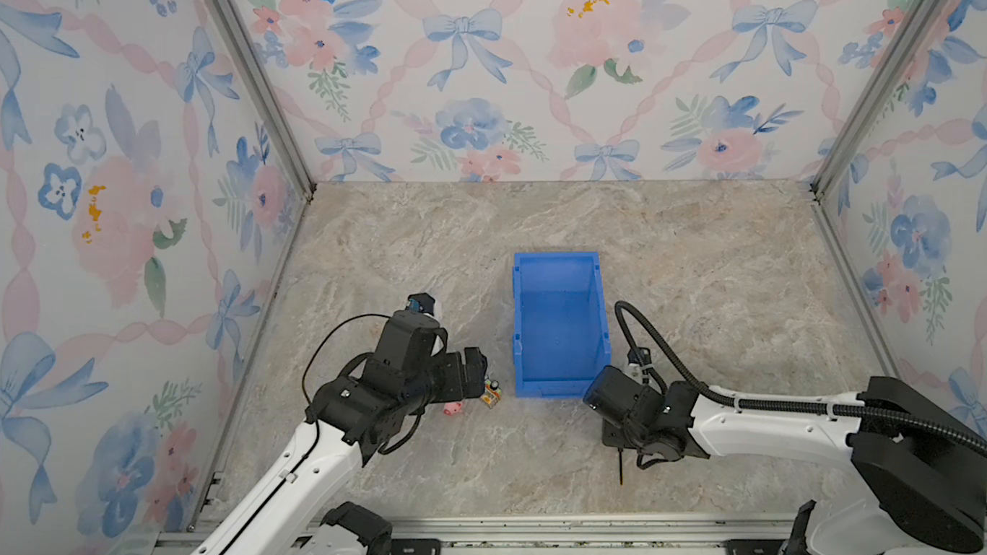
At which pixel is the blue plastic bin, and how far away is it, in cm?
(561, 336), 99.6 cm
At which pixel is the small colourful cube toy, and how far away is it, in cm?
(492, 395), 89.3 cm
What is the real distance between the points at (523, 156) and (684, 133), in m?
0.35
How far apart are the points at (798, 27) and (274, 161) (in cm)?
106.1
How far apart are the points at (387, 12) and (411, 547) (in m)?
0.86
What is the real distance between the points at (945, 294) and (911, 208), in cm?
16.9
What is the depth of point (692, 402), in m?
0.62
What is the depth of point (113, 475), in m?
0.69
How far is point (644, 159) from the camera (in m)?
1.22
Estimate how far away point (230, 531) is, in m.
0.45
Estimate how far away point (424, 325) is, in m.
0.62
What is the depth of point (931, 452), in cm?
47.2
